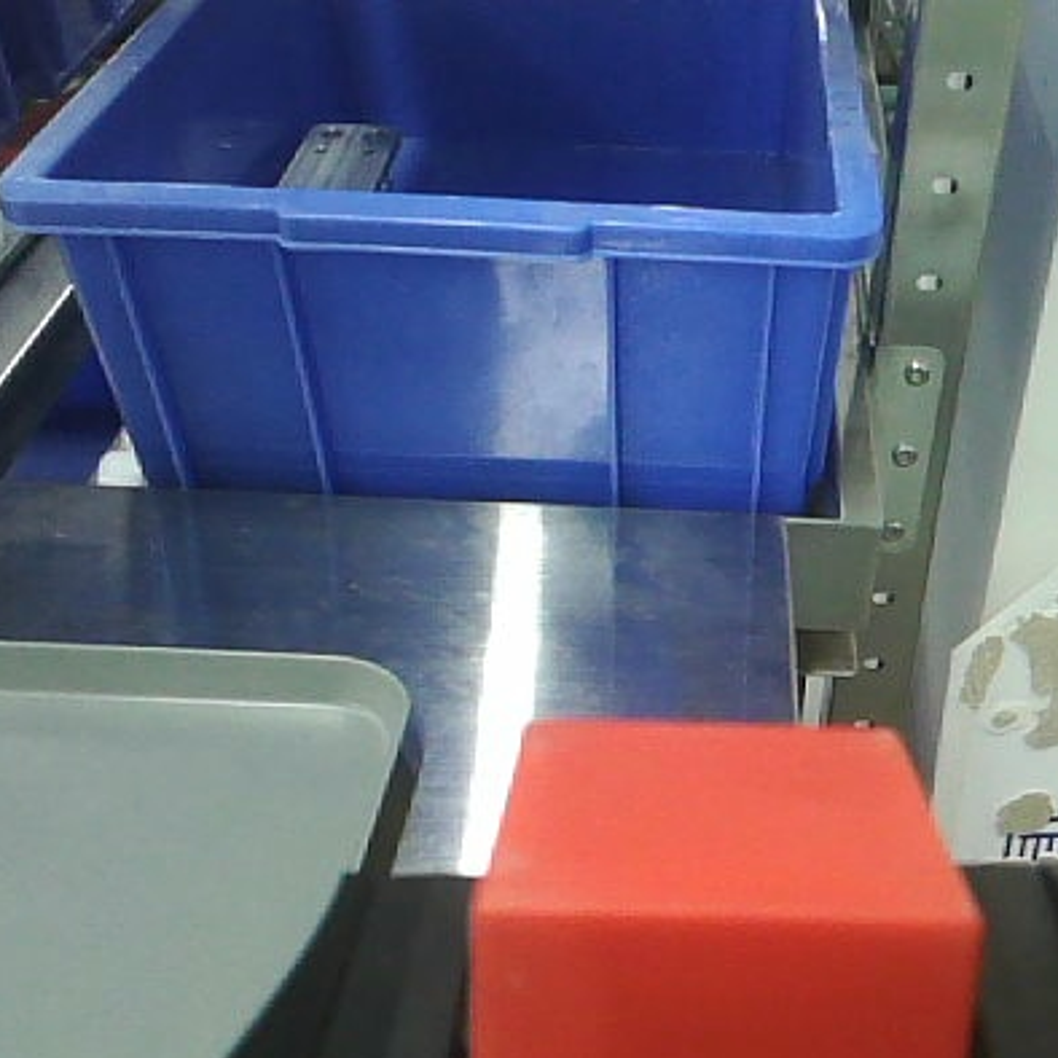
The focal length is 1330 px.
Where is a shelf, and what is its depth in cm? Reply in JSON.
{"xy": [919, 406], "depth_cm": 74.0}
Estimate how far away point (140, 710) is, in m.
0.474
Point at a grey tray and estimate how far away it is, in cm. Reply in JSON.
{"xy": [84, 914], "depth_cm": 39.9}
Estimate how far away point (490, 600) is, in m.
0.549
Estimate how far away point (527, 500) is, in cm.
62.4
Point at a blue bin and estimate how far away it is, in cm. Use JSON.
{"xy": [465, 296], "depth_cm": 55.0}
